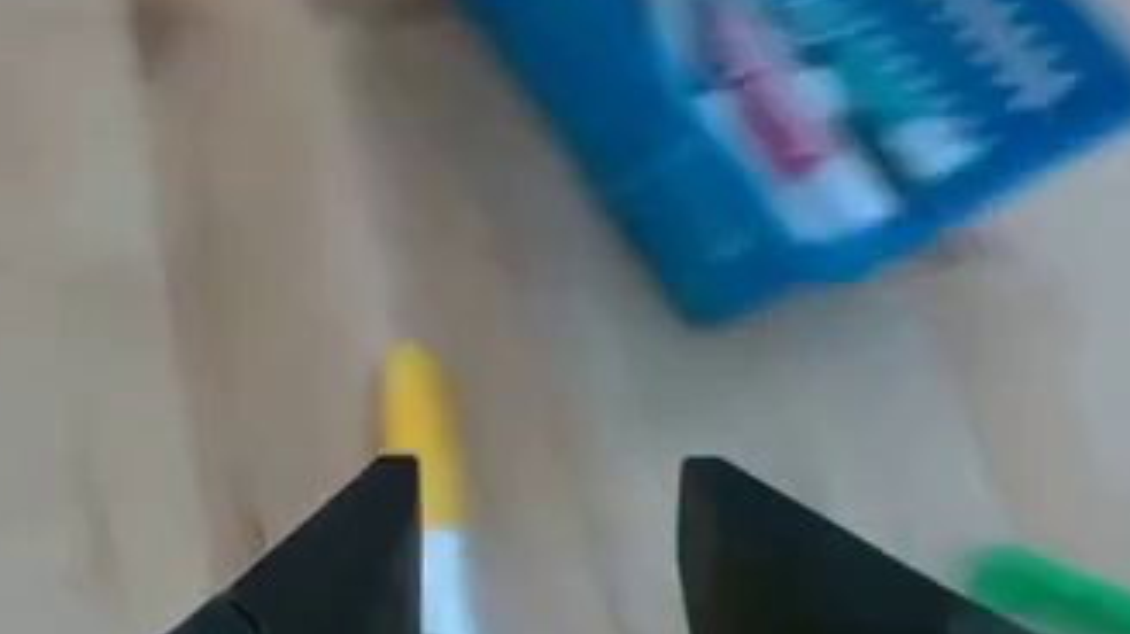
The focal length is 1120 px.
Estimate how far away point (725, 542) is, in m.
0.090
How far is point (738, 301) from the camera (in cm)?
22.7
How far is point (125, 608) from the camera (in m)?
0.201
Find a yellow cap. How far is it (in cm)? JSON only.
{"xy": [415, 387], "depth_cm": 22.3}
